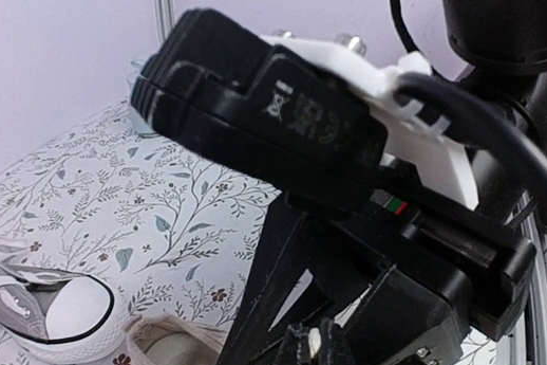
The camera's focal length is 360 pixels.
### The shoe at (29,300): how far in front of the fingers, along the direction the hand points? [m]
0.07 metres

### Please say if the shoe at (29,300) is on the left or right of the tool.
left

